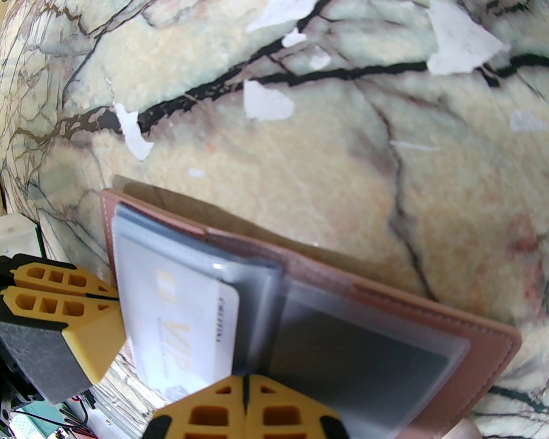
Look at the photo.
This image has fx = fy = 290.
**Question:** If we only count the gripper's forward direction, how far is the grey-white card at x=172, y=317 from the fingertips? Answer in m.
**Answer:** The grey-white card at x=172, y=317 is 0.012 metres ahead.

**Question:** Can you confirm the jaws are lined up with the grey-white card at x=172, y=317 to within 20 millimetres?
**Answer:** No

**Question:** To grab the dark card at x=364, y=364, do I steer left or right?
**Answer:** Right, I think.

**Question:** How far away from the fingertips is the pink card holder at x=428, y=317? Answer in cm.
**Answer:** Something like 5.9 centimetres.

